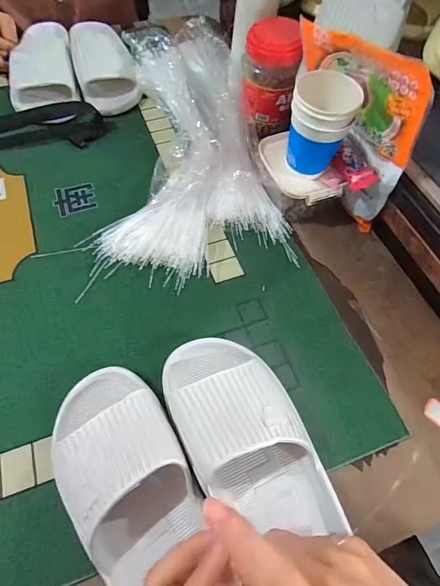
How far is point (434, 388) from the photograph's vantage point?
399 mm

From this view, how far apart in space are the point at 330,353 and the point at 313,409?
6.6 cm

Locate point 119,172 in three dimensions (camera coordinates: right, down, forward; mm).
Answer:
(-153, -184, 554)

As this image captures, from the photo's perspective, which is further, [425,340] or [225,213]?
[225,213]

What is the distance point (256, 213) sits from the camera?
19.03 inches

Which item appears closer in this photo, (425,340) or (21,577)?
(21,577)

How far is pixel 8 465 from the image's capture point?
347mm

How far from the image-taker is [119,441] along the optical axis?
303mm

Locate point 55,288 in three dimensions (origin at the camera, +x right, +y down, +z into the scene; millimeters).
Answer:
(-199, -6, 440)

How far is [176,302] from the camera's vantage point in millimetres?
436

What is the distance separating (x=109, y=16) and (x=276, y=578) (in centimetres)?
106.9

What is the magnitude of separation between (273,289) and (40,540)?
13.46 inches

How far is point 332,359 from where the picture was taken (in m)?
0.405

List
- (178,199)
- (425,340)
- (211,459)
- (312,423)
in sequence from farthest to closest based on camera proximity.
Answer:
(178,199), (425,340), (312,423), (211,459)

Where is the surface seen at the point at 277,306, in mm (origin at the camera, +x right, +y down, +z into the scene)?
(69, 16, 439)

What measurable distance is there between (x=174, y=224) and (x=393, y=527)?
39.3 cm

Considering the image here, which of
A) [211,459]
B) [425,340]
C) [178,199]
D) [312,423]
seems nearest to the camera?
[211,459]

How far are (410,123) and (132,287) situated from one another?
34.1 centimetres

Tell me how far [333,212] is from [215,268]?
19.4cm

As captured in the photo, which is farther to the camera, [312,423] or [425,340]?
[425,340]

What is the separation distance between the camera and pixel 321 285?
449 millimetres

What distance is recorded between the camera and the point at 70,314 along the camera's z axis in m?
0.425

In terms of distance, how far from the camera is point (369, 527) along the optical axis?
1.079 ft
